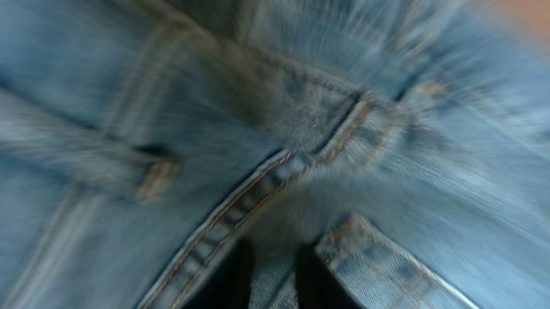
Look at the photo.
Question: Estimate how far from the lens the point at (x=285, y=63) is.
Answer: Close to 0.095 m.

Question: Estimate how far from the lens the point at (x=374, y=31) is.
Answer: Close to 0.099 m.

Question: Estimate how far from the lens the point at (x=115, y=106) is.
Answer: Close to 0.087 m.

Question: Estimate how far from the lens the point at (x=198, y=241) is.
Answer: Close to 0.094 m.

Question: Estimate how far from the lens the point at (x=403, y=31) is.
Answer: Close to 0.101 m.

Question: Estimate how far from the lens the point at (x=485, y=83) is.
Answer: Close to 0.108 m.

